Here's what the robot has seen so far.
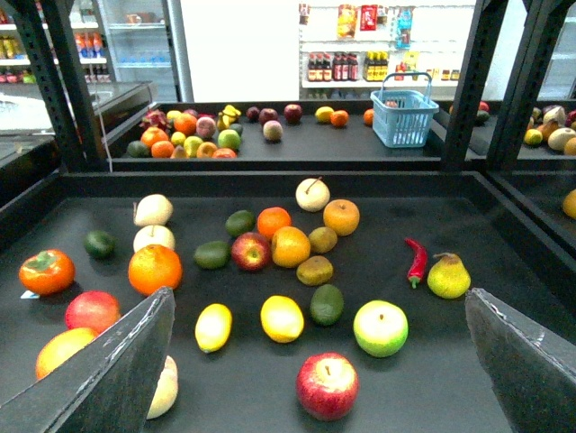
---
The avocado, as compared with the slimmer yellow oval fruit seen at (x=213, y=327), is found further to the right in the image.
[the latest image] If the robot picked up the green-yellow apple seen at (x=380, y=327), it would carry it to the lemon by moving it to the left in the frame.
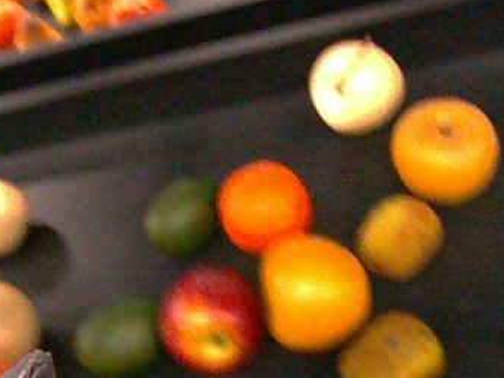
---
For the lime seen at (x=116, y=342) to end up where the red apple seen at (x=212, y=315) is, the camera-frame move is 76 mm right, 25 mm up and 33 mm back.
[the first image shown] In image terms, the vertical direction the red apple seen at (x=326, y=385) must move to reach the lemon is up.
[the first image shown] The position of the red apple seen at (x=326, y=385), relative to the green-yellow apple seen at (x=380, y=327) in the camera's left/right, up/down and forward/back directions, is 92 mm left, 46 mm down and 91 mm back.
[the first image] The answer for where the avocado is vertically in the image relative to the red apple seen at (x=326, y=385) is up.
